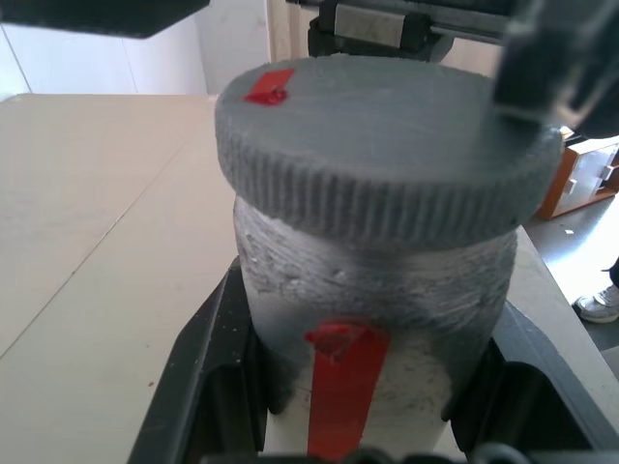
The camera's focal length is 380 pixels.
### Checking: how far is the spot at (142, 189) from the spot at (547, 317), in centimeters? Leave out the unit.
37.9

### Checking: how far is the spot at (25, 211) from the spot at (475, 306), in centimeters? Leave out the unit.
44.0

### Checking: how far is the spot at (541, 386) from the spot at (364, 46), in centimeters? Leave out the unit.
7.9

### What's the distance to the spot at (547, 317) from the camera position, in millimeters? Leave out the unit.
252

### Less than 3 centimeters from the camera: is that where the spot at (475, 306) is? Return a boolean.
false

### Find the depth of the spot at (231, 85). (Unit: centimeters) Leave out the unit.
6.2

